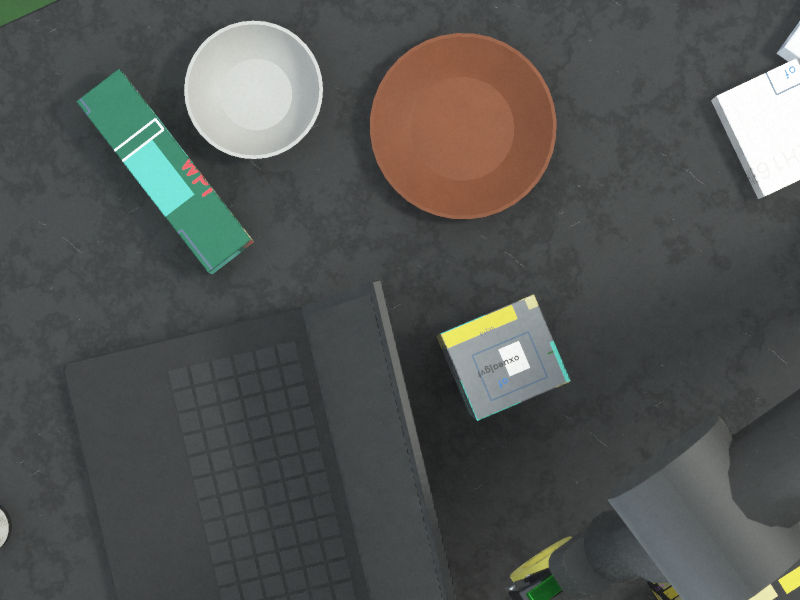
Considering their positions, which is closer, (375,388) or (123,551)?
(375,388)

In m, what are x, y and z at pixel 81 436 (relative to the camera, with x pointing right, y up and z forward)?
(-0.271, -0.116, 1.702)

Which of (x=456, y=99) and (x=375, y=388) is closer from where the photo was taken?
(x=375, y=388)

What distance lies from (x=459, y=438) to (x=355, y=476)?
106 mm

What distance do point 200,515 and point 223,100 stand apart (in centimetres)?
35.5

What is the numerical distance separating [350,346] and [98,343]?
0.812 ft

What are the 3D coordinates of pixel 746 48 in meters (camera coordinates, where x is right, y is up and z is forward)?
(0.298, 0.217, 1.722)

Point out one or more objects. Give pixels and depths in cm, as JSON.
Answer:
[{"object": "bowl", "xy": [253, 89], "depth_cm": 171.8}]

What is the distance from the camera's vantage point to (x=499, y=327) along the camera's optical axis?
1.523 meters

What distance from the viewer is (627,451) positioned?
1713 millimetres

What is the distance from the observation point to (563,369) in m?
1.522

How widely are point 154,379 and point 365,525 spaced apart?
0.722 feet

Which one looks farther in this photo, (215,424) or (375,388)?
(215,424)

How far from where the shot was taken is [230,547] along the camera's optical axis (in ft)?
5.576

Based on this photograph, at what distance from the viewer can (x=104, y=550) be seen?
1702 mm

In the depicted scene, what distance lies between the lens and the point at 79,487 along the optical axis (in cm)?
171.3

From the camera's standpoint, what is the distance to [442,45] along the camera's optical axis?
5.584 ft

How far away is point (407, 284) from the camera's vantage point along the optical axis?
1.717 metres
